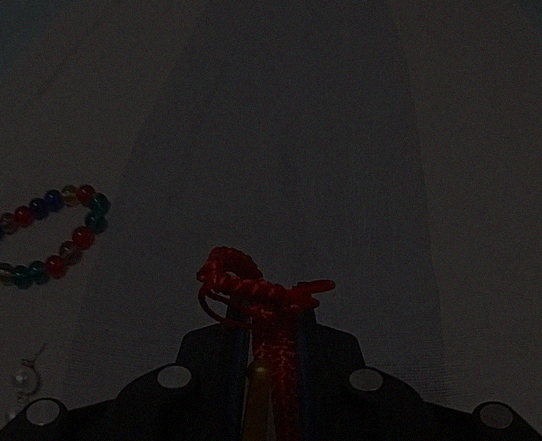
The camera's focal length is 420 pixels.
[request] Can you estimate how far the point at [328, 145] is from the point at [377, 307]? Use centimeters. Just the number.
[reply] 8.8
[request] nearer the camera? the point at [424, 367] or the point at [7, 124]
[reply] point at [424, 367]
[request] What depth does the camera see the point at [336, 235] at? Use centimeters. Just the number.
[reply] 17.9
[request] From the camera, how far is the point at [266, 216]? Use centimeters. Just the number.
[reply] 18.6
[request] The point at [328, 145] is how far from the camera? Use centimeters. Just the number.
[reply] 20.9
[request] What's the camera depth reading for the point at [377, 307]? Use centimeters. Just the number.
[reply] 16.1
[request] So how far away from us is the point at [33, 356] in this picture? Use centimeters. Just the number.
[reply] 15.1
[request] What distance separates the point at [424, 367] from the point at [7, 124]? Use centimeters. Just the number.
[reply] 26.9
